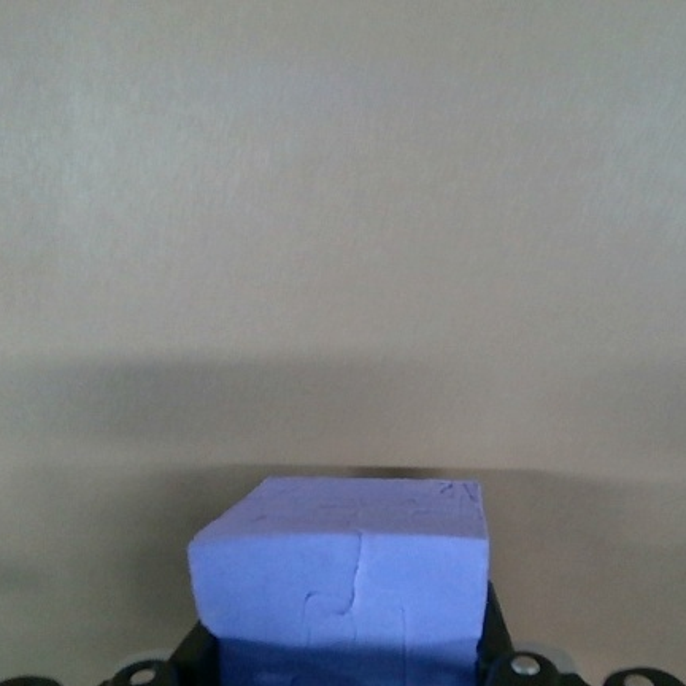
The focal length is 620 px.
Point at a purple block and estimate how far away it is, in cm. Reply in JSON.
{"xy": [339, 588], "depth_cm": 12.0}
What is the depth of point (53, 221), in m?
0.223
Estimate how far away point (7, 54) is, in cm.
21.4
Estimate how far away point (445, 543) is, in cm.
11.7
